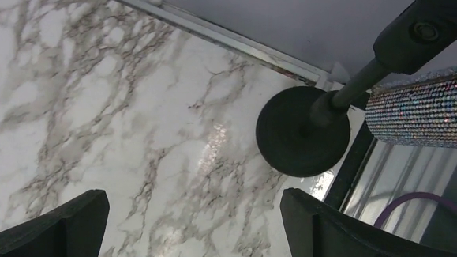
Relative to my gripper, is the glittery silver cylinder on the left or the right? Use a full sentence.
Aligning the TCP with the glittery silver cylinder requires a shift to the right.
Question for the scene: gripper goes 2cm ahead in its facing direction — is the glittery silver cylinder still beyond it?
Yes
